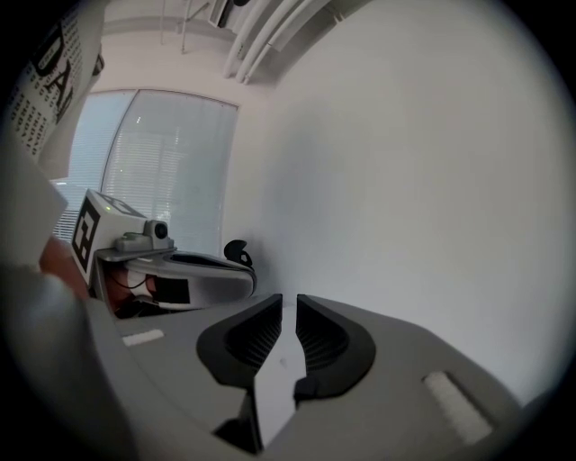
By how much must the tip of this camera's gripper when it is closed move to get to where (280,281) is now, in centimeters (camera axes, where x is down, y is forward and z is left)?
(28.4, 72.4, 5.2)

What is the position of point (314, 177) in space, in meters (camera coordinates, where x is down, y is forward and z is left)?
(-0.240, 0.613, -0.118)

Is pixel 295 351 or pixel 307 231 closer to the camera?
pixel 295 351

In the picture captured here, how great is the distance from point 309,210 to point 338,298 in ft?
1.336

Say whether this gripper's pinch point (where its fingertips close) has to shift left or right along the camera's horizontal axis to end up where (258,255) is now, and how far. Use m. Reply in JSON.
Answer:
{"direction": "left", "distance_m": 0.247}

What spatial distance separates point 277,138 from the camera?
0.937m

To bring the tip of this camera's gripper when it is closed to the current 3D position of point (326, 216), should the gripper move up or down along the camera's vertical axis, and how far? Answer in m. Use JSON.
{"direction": "up", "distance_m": 0.103}

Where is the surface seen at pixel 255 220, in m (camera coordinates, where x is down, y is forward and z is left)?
(-0.073, 1.165, 0.301)

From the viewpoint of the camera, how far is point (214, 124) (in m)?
1.003

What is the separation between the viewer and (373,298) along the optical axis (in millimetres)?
366

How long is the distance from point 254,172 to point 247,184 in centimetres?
14.4

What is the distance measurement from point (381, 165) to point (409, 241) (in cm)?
24.5

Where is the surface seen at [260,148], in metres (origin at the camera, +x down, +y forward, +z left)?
(-0.789, 1.204, 0.284)

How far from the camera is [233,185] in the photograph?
45.43 inches

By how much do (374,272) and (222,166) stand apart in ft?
4.370

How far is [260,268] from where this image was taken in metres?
1.049

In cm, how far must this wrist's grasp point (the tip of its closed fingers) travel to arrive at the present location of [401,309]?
41.5

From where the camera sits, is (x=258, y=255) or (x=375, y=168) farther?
(x=258, y=255)

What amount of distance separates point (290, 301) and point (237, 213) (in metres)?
0.859

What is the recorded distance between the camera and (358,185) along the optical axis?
1.412 ft

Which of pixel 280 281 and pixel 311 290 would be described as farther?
pixel 280 281

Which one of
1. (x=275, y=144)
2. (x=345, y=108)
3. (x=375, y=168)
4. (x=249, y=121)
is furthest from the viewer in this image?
(x=249, y=121)

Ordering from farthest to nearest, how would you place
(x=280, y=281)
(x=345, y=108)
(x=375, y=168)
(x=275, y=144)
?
(x=275, y=144)
(x=280, y=281)
(x=345, y=108)
(x=375, y=168)

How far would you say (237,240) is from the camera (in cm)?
99.6

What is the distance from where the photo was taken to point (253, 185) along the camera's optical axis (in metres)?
1.250

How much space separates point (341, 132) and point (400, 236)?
1.509ft

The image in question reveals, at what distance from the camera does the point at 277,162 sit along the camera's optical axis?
0.909 m
